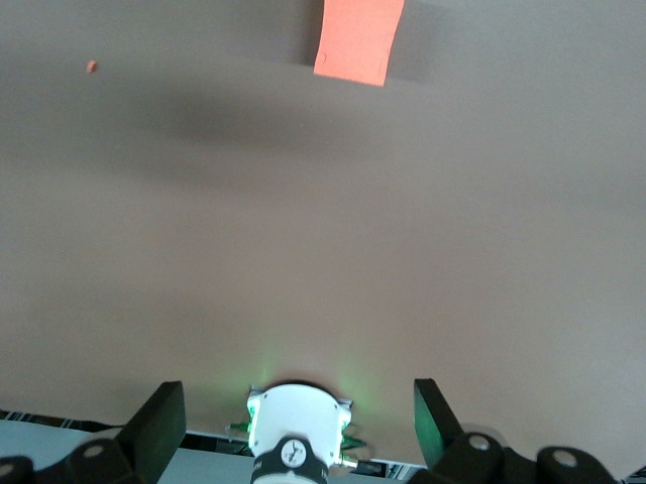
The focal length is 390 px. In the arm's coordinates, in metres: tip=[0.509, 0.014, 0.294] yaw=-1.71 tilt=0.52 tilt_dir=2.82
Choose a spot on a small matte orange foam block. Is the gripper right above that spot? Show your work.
Small matte orange foam block: pixel (359, 27)
Spot straight below the gripper: (341, 131)
Gap right in the picture ≈ 0.015 m
Gap up in the picture ≈ 0.103 m
Picture right, in the arm's axes = (cos(yaw), sin(yaw)) = (cos(-1.71), sin(-1.71)) = (-0.139, -0.990)
Picture up, in the arm's axes = (-sin(yaw), cos(yaw)) = (0.990, -0.139)
Move = gap right · picture right + gap up · picture up = 0.015 · (-0.139, -0.990) + 0.103 · (0.990, -0.139) = (0.100, -0.029) m
New position = tip + move = (0.509, 0.014) + (0.100, -0.029) = (0.609, -0.015) m
Distance to move = √(0.100² + (-0.029)²) = 0.104 m
Lined up (within 0.02 m)? 0.104 ≥ 0.02, so no
